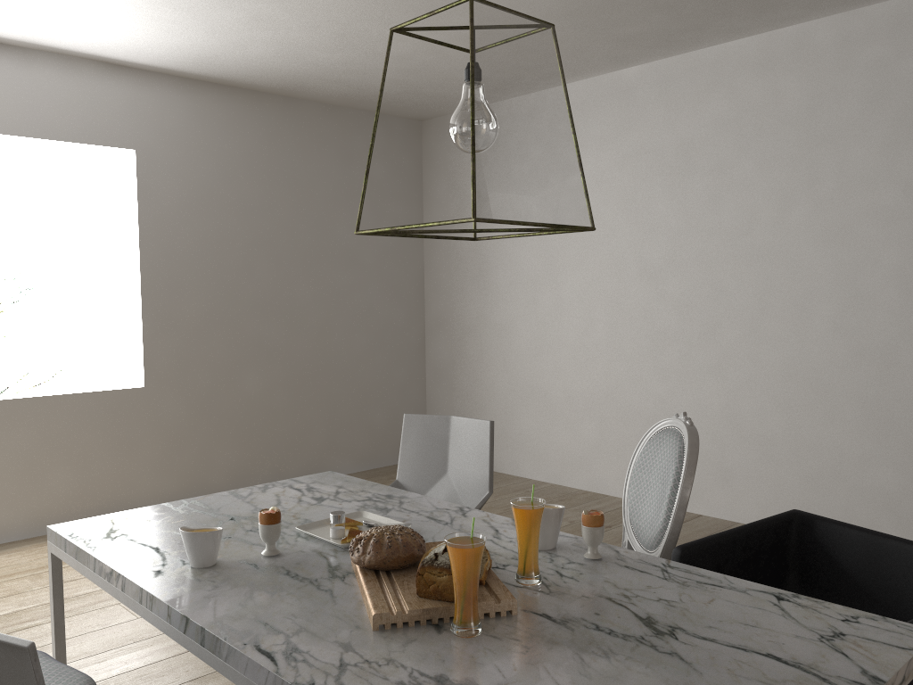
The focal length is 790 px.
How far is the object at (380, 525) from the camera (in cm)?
194.8
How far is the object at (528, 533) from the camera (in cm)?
156.7
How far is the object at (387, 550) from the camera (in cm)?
162.0
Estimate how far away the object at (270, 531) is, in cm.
176.6
